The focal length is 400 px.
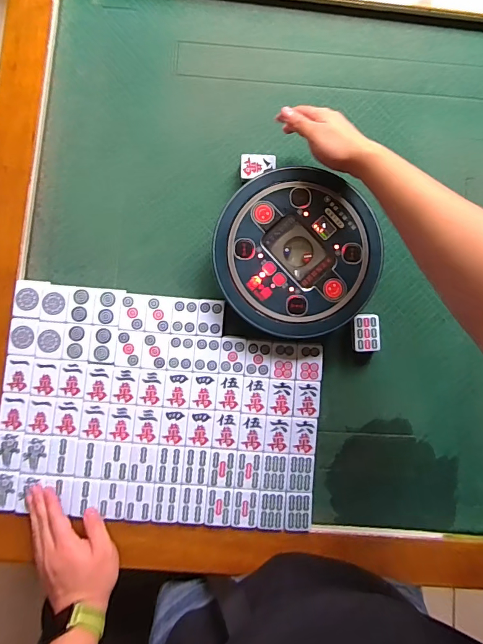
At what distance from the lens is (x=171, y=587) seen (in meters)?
0.66

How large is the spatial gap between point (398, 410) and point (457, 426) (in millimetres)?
92

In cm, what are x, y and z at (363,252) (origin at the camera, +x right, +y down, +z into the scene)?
(16.8, -9.7, 51.9)

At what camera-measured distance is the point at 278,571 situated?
1.858 feet

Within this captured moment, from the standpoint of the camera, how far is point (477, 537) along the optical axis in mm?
604

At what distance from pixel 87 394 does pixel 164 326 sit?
14.2 cm

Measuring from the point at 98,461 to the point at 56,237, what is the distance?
0.33 m

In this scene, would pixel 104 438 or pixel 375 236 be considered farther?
pixel 104 438

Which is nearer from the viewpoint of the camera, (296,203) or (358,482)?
(296,203)

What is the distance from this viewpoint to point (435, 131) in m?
0.54

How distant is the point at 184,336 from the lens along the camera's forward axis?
587 millimetres

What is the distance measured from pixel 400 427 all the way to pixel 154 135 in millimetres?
574

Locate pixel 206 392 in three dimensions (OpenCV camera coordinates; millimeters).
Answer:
(-45, 92, 595)

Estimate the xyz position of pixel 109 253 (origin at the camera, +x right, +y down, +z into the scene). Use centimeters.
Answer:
(-19.4, -10.9, 60.6)

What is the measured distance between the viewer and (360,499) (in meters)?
0.63

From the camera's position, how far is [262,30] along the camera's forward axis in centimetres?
54.1

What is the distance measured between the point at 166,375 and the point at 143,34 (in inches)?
20.20

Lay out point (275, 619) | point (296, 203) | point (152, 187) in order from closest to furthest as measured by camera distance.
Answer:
1. point (275, 619)
2. point (296, 203)
3. point (152, 187)

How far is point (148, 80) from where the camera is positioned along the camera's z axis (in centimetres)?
56.4

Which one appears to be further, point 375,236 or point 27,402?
point 27,402

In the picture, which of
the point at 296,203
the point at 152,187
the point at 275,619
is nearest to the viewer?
the point at 275,619

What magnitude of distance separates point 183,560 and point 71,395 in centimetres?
27.6

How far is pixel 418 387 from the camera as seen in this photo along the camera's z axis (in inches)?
23.88
